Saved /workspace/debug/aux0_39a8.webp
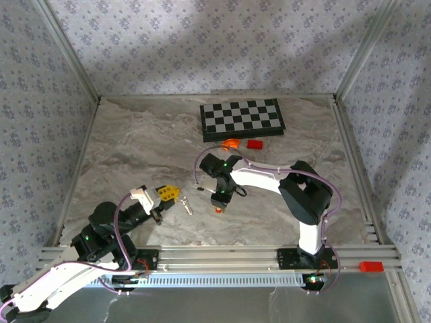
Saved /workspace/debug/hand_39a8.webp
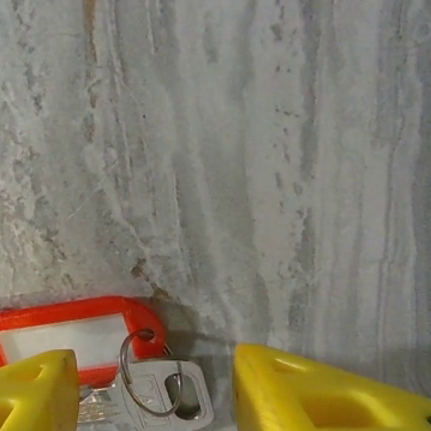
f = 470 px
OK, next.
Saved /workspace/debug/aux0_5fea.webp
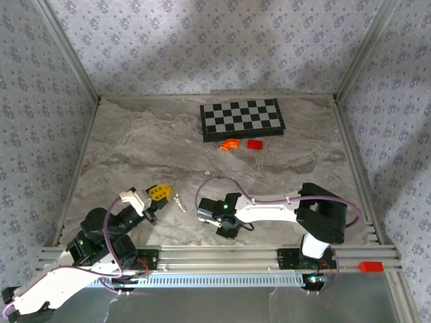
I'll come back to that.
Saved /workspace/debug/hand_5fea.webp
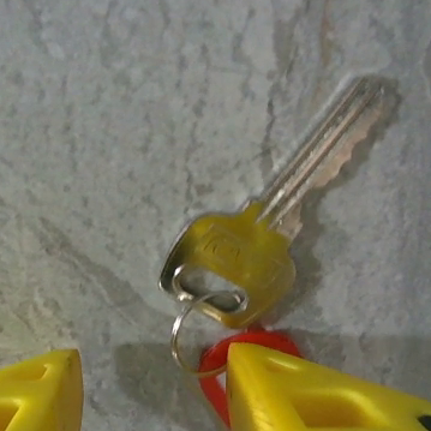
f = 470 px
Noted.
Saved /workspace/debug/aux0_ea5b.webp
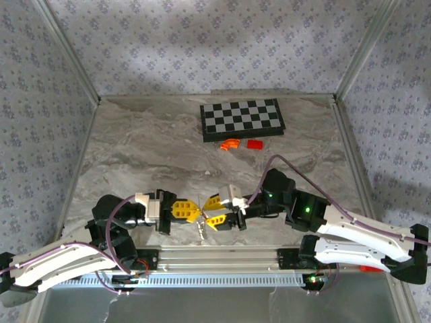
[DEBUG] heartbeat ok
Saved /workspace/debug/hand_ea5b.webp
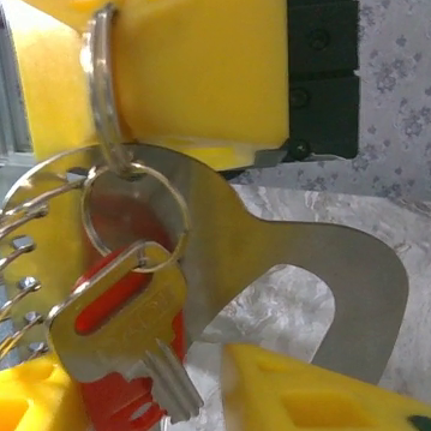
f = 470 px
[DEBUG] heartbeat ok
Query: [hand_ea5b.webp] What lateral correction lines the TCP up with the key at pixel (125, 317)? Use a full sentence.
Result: The left/right gap between the gripper fingers and the key at pixel (125, 317) measures 5 mm to the left.
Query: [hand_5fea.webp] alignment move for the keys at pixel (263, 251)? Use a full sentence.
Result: Aiming the tool tip at the keys at pixel (263, 251) without moving forward requires 20 mm to the right and 24 mm up.
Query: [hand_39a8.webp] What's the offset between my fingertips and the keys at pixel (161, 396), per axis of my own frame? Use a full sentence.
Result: The three-part move needed to put the fingertips on the keys at pixel (161, 396) is 2 mm to the right, 18 mm down and 9 mm forward.
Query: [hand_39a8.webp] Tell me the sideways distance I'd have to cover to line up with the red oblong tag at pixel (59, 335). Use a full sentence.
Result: Relative to the jaws, the side-to-side position of the red oblong tag at pixel (59, 335) is 22 mm to the left.
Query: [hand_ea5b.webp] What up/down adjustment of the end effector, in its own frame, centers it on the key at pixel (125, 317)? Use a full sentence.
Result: For the arm to point straight at the key at pixel (125, 317), its up/down shift in the gripper's own frame is 22 mm up.
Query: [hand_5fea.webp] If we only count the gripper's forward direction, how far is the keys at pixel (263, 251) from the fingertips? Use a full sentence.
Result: Along the tool axis, the keys at pixel (263, 251) sits beyond the tool tip by 6 mm.
